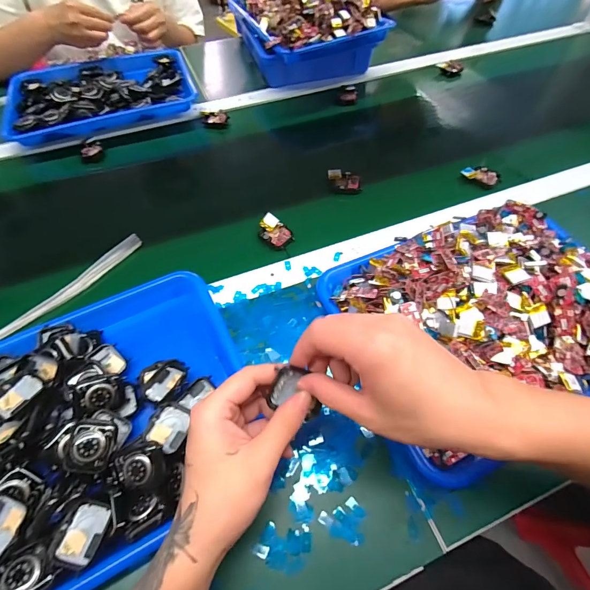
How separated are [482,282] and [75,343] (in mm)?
408

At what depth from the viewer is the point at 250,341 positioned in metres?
0.385

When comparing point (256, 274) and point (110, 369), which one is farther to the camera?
point (256, 274)

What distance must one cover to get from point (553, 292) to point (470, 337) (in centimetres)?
9.8

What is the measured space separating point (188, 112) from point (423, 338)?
0.627 m

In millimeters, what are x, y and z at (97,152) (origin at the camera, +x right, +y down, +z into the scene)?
(-334, -242, 571)

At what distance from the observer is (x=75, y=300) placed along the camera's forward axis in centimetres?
42.9

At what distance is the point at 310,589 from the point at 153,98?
0.735m

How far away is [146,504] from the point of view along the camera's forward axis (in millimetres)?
280

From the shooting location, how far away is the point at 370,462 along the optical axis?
0.320 meters

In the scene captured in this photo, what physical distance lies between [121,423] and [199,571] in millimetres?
164

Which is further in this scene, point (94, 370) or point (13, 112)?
point (13, 112)

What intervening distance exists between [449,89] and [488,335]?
65.5 cm

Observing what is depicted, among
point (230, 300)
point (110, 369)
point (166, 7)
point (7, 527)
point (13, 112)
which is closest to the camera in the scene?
point (7, 527)

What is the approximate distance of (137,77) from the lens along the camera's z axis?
2.206 feet

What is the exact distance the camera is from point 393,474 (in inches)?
12.40

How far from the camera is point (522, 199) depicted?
0.655 meters

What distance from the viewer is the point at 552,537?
78.1 centimetres

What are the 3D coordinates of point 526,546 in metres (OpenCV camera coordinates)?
(0.577, 0.628, 0.839)

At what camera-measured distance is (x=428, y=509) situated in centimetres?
30.0

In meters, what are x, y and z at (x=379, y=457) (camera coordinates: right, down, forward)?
(0.080, 0.155, 0.321)

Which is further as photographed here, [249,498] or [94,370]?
[94,370]

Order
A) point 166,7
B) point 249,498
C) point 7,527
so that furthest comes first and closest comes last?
point 166,7 > point 7,527 > point 249,498
